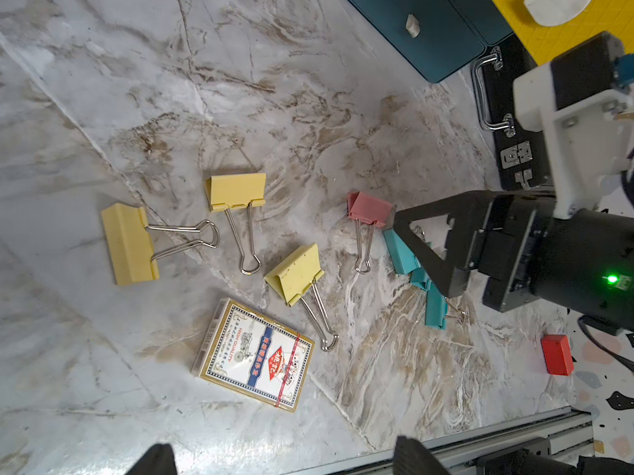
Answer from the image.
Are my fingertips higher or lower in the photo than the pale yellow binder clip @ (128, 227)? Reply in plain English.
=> In the photo, the fingertips appear lower than the pale yellow binder clip @ (128, 227).
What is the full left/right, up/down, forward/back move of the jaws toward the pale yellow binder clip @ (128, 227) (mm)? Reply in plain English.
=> Approximately 106 millimetres to the left, 13 millimetres up and 148 millimetres forward.
